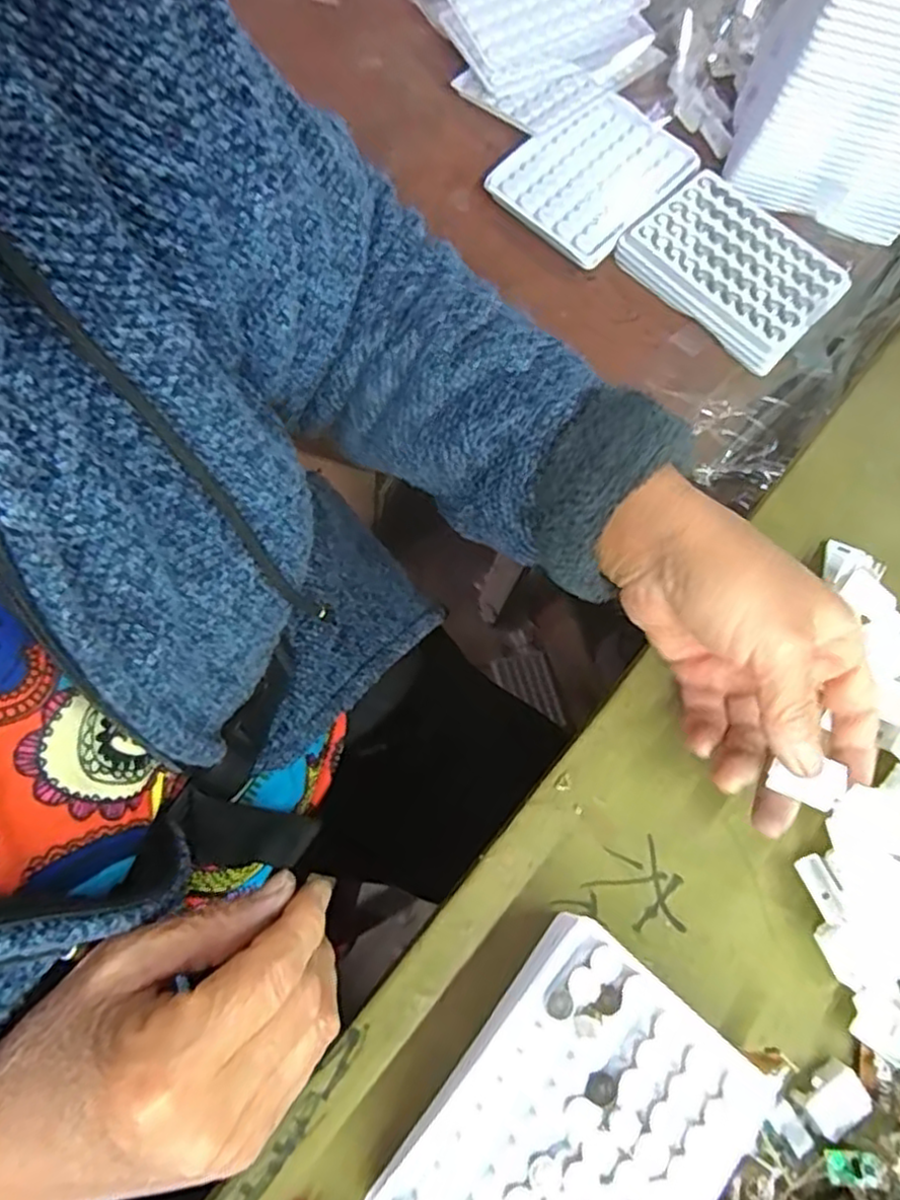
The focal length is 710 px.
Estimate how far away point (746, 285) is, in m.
0.454
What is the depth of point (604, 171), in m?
0.473
